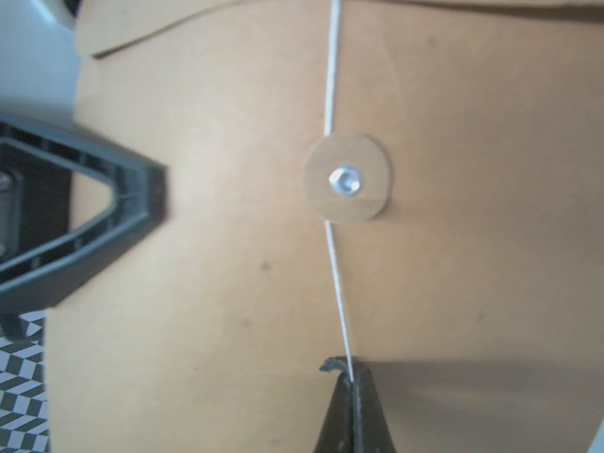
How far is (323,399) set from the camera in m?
0.102

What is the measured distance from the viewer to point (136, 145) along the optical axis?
90mm

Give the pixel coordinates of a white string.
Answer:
(330, 78)

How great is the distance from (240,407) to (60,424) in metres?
0.074

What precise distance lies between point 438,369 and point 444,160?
76 mm

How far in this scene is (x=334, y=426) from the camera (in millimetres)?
64

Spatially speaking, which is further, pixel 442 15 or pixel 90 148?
pixel 90 148

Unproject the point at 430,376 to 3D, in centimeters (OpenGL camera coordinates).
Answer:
(5.2, -5.6, -9.4)

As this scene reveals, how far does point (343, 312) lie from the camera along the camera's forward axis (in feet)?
0.314

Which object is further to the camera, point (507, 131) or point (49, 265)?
point (49, 265)

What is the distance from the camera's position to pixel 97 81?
0.092 m

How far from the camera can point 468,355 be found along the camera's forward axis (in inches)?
3.54

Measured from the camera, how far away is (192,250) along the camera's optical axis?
0.094 metres

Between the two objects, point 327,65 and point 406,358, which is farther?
point 406,358

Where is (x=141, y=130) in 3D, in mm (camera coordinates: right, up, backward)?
(-50, 28, -89)

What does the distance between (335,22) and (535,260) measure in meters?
0.094

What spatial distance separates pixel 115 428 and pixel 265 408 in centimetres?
6.1

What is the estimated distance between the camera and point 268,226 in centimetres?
8.8

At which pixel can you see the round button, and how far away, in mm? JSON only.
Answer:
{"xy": [347, 178], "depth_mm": 77}
